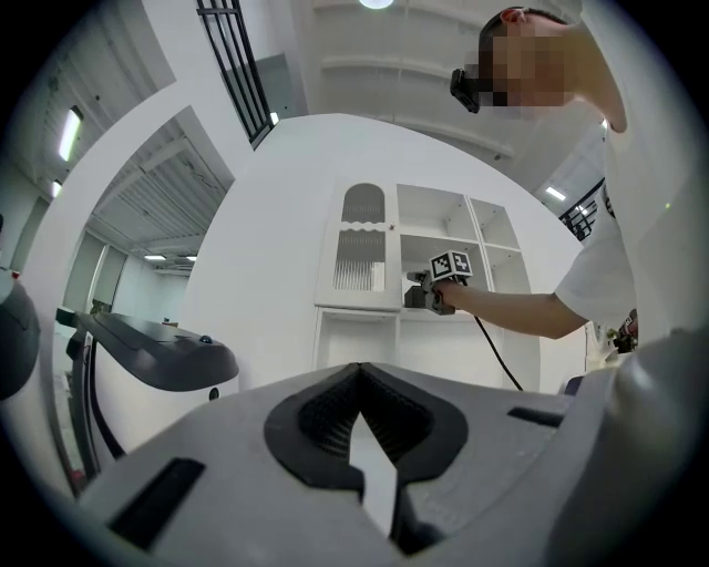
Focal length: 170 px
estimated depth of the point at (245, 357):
0.737 m
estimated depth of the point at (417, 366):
0.729 m
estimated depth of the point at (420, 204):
0.882 m
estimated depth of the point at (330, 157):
1.230 m
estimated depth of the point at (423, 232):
0.962 m
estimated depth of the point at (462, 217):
0.789 m
